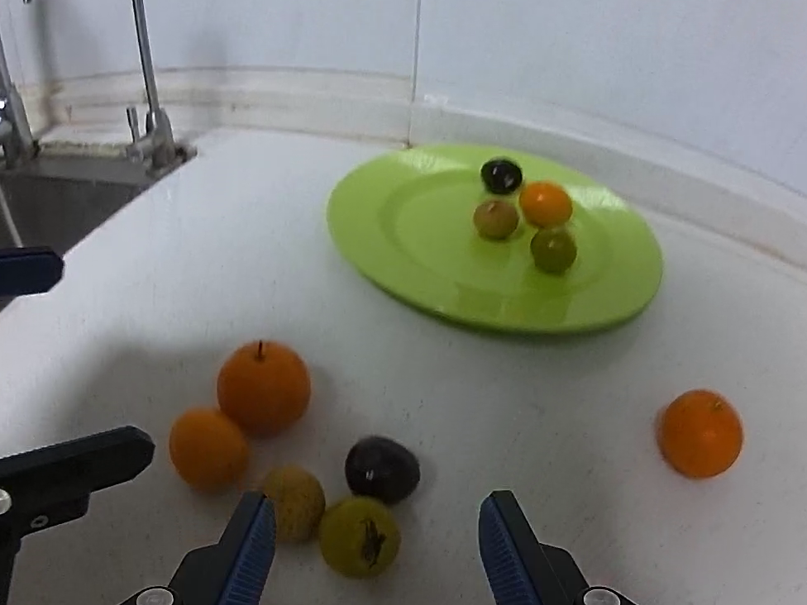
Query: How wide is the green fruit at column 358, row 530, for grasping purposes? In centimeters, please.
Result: Around 2.7 centimeters, I'd say.
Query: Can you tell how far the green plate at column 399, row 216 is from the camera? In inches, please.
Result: The green plate at column 399, row 216 sits about 12.9 inches away.
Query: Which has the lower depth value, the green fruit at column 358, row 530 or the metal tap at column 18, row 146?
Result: The green fruit.
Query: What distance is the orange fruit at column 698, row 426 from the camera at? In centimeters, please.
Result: Roughly 18.7 centimeters from the viewpoint.
